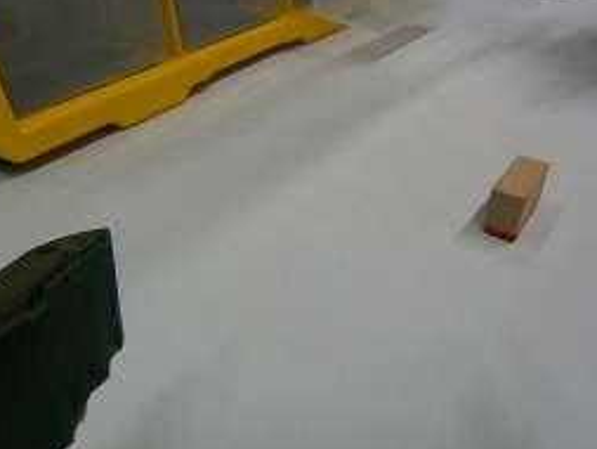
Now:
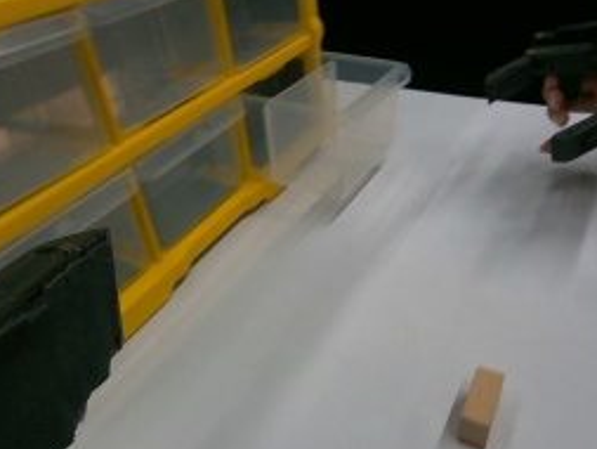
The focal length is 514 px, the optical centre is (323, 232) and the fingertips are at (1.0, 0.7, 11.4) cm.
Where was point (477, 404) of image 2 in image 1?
[513, 183]
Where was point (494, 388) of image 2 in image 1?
[536, 172]
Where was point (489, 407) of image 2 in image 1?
[527, 185]
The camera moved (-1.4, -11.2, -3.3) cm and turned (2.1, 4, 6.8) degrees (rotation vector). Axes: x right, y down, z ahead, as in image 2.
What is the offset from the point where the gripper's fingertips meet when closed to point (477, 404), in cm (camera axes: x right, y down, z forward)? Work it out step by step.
Match in image 1: (513, 183)
Lens distortion: small
Corrected for the turn = (513, 183) rotated by (-2.1, -4, -6.8) degrees = (467, 183)
Disparity in y = 183 - 404 = -221 px
Pixels from centre = 183 - 232 = -49 px
Depth = (focal length * move down - pixels from centre * move ahead) / disparity = (514 * (-11.2) - (-49) * (-3.3)) / (-221) = (-5756.8 - 161.7) / (-221) = -5918.5 / (-221) = 26.8 cm
Right of the camera = (x - centre x) * depth / focal length = (477 - 323) * 26.8 / 514 = 8.0 cm
Down from the camera = (y - centre y) * depth / focal length = (404 - 232) * 26.8 / 514 = 9.0 cm
Offset = (right, down, depth) - fingertips = (8.0, 9.0, 26.8) - (1.0, 0.7, 11.4) = (7.0, 8.3, 15.4) cm
Would closing now pinch that exact spot? no
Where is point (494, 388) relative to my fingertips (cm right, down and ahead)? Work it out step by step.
Match in image 1: (536, 172)
Lens distortion: small
Corrected for the turn = (536, 172) rotated by (-2.1, -4, -6.8) degrees = (487, 170)
Disparity in y = 170 - 388 = -218 px
Pixels from centre = 170 - 232 = -62 px
Depth = (focal length * move down - pixels from centre * move ahead) / disparity = (514 * (-11.2) - (-62) * (-3.3)) / (-218) = (-5756.8 - 204.6) / (-218) = -5961.4 / (-218) = 27.3 cm
Right of the camera = (x - centre x) * depth / focal length = (494 - 323) * 27.3 / 514 = 9.1 cm
Down from the camera = (y - centre y) * depth / focal length = (388 - 232) * 27.3 / 514 = 8.3 cm
Offset = (right, down, depth) - fingertips = (9.1, 8.3, 27.3) - (1.0, 0.7, 11.4) = (8.1, 7.6, 15.9) cm
Would closing now pinch that exact spot? no
